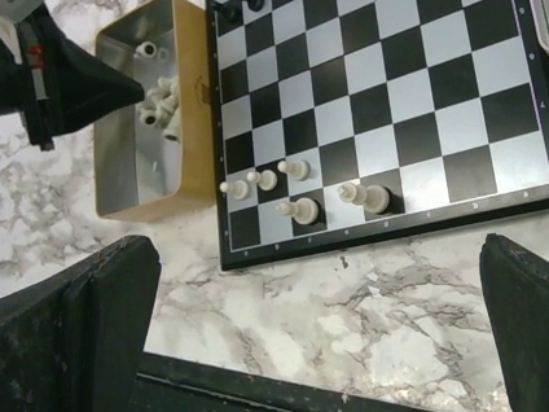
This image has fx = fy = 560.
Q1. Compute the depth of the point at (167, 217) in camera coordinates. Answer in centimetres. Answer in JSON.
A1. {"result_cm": 53.3}

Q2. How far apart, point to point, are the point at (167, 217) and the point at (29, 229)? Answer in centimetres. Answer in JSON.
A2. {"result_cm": 24.9}

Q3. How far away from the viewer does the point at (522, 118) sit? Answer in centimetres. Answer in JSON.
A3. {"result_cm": 32.4}

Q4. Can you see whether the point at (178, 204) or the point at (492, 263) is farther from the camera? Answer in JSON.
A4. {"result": "point at (178, 204)"}

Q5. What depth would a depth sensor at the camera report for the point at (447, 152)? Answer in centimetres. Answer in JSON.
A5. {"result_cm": 35.3}

